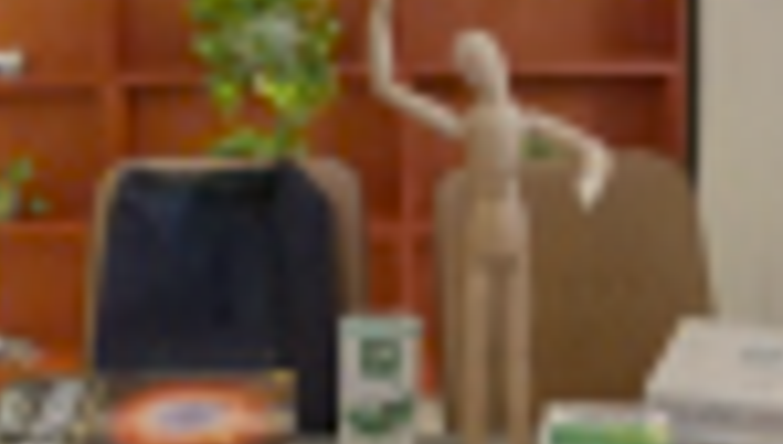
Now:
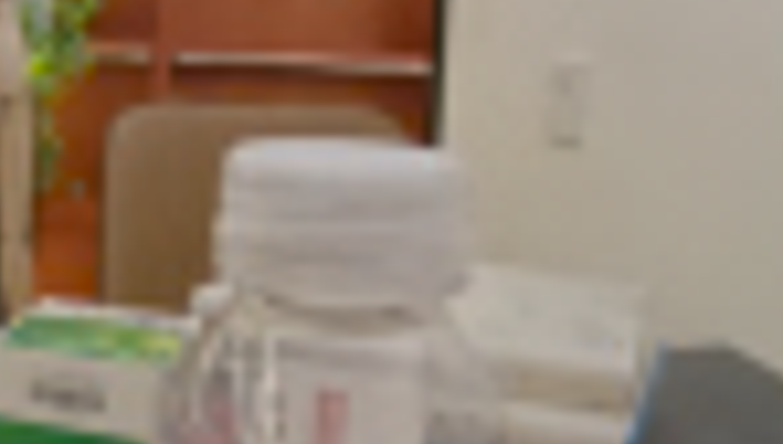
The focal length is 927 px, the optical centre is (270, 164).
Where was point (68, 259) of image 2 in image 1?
hidden
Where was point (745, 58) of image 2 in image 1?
out of view
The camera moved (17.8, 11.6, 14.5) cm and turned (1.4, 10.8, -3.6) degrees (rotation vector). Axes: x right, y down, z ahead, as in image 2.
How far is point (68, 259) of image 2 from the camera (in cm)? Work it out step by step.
Same point in image 1: hidden, so can't triangulate
Estimated depth ≈ 243.1 cm
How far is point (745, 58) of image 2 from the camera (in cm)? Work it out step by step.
Same point in image 1: out of view, so can't triangulate
Estimated depth ≈ 66.2 cm
